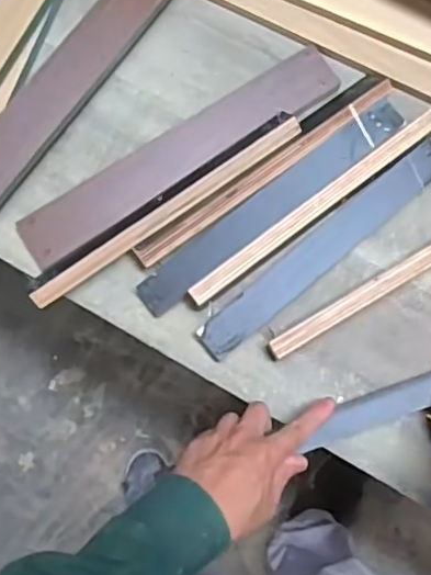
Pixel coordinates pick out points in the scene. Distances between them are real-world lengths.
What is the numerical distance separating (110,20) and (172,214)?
0.693ft

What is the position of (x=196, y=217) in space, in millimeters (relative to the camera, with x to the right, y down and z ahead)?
(-17, -65, 593)

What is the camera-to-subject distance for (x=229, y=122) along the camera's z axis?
62.5cm

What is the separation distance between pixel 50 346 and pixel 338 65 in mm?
910

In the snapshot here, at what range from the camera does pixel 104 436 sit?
4.314 ft

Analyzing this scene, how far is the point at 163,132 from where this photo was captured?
616mm

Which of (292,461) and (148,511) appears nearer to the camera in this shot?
(148,511)

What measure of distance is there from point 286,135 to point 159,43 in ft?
0.543

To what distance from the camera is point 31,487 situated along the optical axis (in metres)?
1.291

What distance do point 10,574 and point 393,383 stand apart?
352mm

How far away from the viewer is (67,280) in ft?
1.918

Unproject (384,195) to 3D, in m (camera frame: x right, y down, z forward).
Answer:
(0.161, -0.087, 0.606)

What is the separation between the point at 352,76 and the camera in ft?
2.053

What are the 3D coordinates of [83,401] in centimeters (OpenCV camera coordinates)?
(-26.4, 22.7, 131.1)

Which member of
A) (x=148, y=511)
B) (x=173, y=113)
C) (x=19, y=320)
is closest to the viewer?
(x=148, y=511)

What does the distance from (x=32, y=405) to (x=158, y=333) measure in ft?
2.611

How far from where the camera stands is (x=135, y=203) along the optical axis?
24.55 inches

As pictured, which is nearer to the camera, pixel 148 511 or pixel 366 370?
pixel 148 511

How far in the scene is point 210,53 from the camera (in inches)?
24.97

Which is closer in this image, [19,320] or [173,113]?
[173,113]

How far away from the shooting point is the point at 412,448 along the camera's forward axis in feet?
1.925

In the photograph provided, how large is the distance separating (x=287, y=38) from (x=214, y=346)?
0.314 m

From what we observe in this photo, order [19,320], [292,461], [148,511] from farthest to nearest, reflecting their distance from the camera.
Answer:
[19,320] → [292,461] → [148,511]
